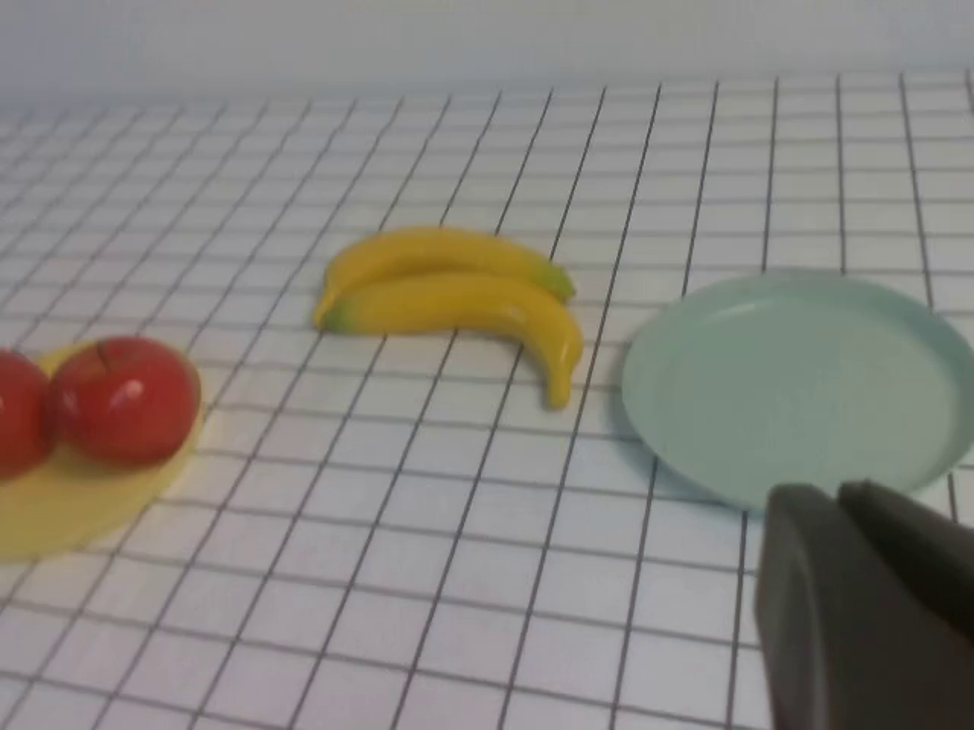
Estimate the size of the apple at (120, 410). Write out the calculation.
Real size ≈ 7.4 cm
Edge pixels: (108, 461), (138, 338)
Size in the image = √((138 − 108)² + (461 − 338)²) = 127 px
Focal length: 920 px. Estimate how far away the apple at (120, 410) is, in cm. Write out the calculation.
Distance = focal length × real size / size in the image = 920 × 7.4 / 127 = 53.6 cm
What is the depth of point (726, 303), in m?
0.57
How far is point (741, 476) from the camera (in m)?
0.47
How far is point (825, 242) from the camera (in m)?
0.61
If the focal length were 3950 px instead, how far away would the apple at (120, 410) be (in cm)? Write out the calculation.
Distance = focal length × real size / size in the image = 3950 × 7.4 / 127 = 230.2 cm
